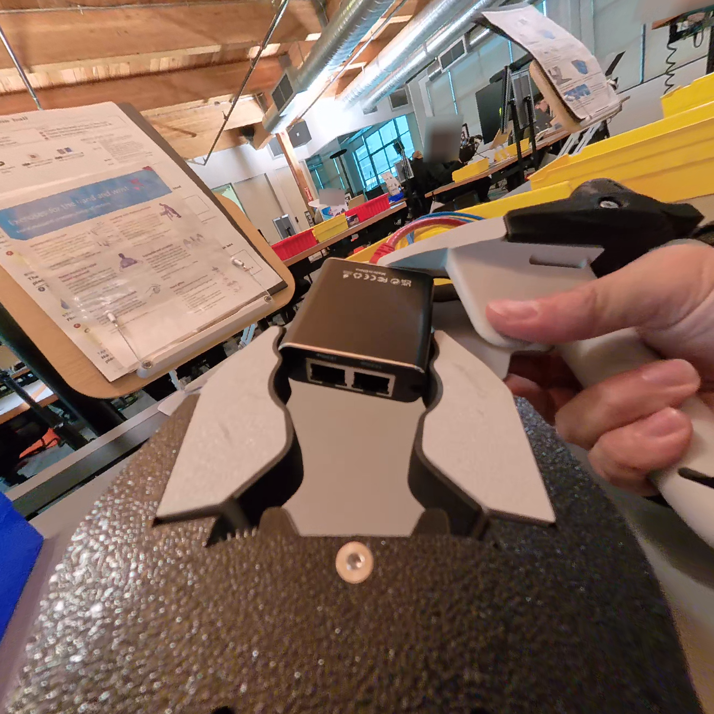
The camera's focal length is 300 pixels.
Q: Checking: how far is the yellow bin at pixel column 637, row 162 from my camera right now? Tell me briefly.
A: It's roughly 18.4 inches from the lens.
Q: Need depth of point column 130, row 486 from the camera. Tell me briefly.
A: Estimated at 2.5 inches.
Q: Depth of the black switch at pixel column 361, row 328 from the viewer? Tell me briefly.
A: I'd estimate 4.3 inches.
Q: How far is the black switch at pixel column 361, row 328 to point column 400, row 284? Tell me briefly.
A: Approximately 1.4 inches.
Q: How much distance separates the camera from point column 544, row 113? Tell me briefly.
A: About 130.1 inches from the camera.
